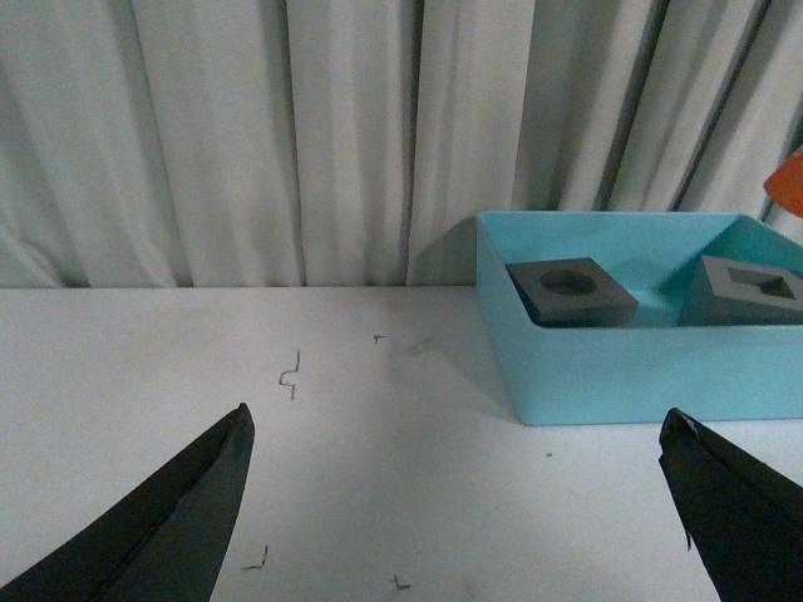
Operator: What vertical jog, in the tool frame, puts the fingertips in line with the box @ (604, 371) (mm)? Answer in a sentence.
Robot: The up/down offset of the box @ (604, 371) from the tool axis, in the end effector's frame, is 163 mm down.
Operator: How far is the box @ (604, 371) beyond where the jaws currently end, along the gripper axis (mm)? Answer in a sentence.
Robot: Moving straight along its axis, the tool tip reaches the level of the box @ (604, 371) after 228 mm.
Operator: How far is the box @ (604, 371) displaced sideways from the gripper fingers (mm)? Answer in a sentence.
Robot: Seen from the wrist camera, the box @ (604, 371) is offset from the fingertips by 146 mm to the right.
